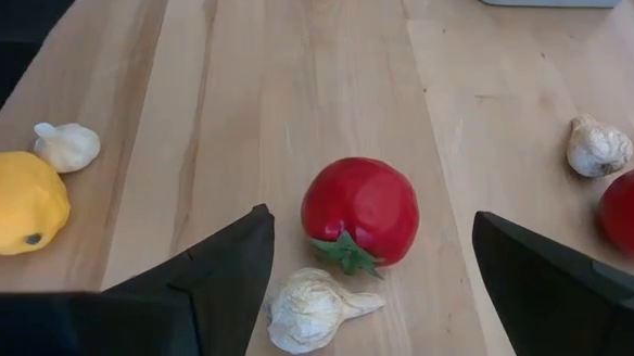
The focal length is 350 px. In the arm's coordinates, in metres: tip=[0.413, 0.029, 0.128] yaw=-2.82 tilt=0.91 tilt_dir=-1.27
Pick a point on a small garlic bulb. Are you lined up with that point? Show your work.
Small garlic bulb: at (600, 148)
Going straight down, the gripper lands at: (358, 296)
Offset right in the image ~ 0.179 m
Offset up in the image ~ 0.104 m
Image right, in the arm's axes = (cos(yaw), sin(yaw)) = (cos(-2.82), sin(-2.82)) = (-0.949, -0.316)
Image up, in the arm's axes = (-sin(yaw), cos(yaw)) = (0.316, -0.949)
Move = offset right * image right + offset up * image up = 0.179 * (-0.949, -0.316) + 0.104 * (0.316, -0.949) = (-0.137, -0.155) m
New position = tip + move = (0.413, 0.029) + (-0.137, -0.155) = (0.276, -0.126) m
Length of the move = sqrt((-0.137)**2 + (-0.155)**2) = 0.207 m
Lined up (within 0.02 m)? 0.207 >= 0.02, so no
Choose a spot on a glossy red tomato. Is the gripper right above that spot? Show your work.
Glossy red tomato: at (359, 208)
Going straight down, the gripper lands at: (358, 296)
Offset right in the image ~ -0.002 m
Offset up in the image ~ 0.035 m
Image right, in the arm's axes = (cos(yaw), sin(yaw)) = (cos(-2.82), sin(-2.82)) = (-0.949, -0.316)
Image up, in the arm's axes = (-sin(yaw), cos(yaw)) = (0.316, -0.949)
Move = offset right * image right + offset up * image up = -0.002 * (-0.949, -0.316) + 0.035 * (0.316, -0.949) = (0.013, -0.033) m
New position = tip + move = (0.413, 0.029) + (0.013, -0.033) = (0.426, -0.004) m
Length of the move = sqrt(0.013**2 + (-0.033)**2) = 0.035 m
Lined up (within 0.02 m)? 0.035 >= 0.02, so no
